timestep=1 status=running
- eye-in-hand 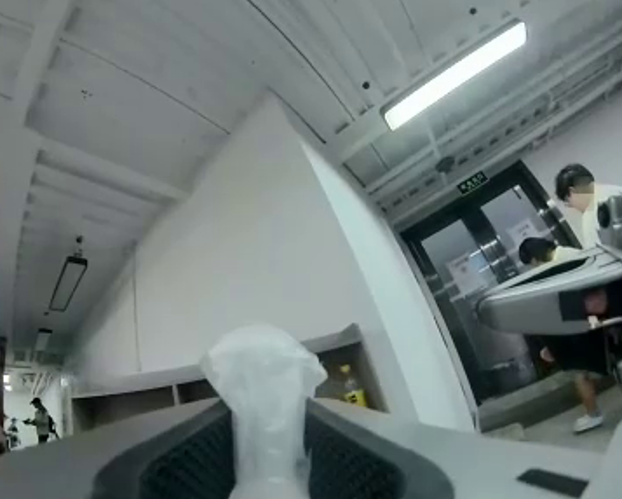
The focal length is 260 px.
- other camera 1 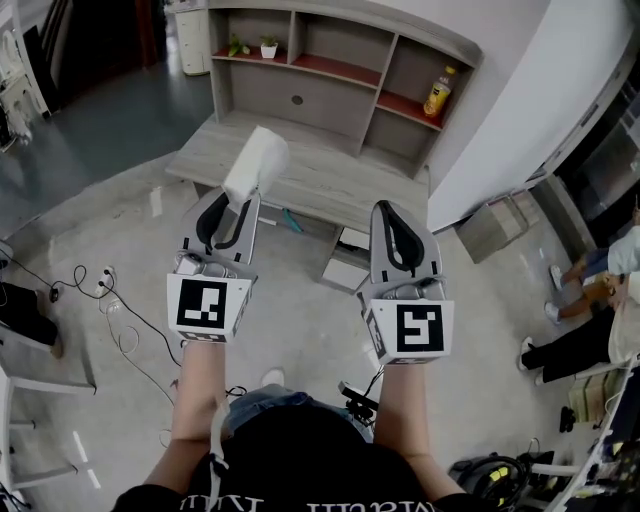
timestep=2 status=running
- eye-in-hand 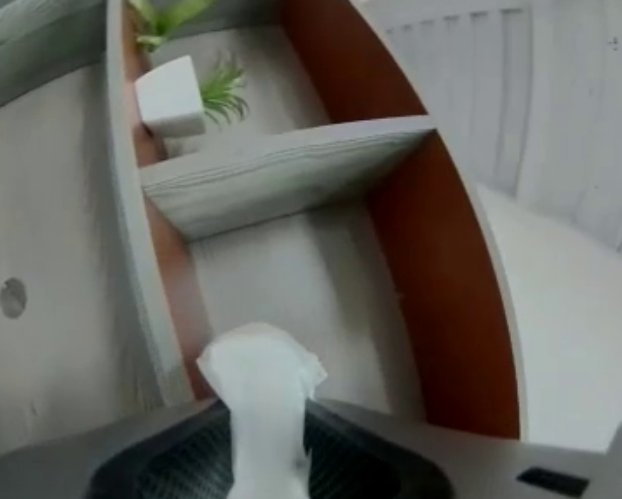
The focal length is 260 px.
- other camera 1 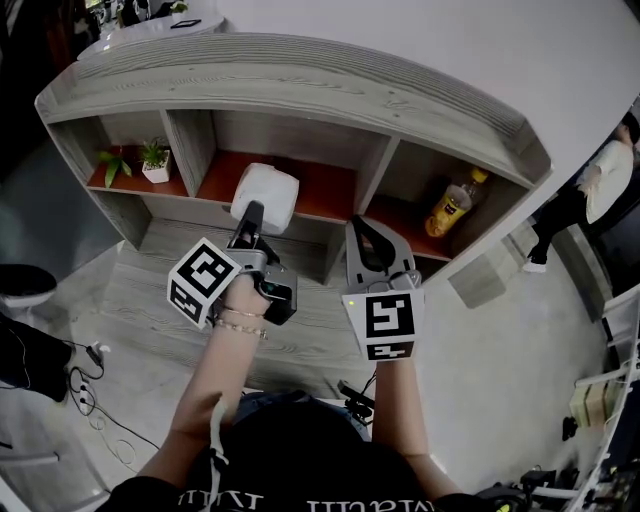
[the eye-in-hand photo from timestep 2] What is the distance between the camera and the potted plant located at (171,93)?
162 mm

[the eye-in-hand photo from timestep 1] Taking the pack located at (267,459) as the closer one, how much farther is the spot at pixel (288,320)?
1016 mm

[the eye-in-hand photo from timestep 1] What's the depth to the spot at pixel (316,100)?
1796 mm

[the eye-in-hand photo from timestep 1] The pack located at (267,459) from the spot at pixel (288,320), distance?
1042 mm

